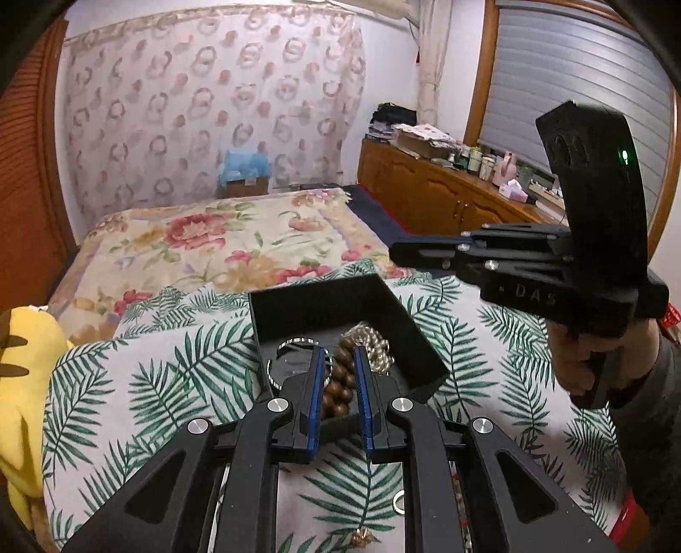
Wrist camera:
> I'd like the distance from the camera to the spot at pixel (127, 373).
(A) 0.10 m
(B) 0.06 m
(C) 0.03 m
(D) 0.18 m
D
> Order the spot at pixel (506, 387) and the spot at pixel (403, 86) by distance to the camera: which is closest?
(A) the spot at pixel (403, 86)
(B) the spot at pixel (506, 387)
B
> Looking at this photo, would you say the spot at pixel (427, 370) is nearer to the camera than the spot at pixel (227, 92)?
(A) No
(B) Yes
B
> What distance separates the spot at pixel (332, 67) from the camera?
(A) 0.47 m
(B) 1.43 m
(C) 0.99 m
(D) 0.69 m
B
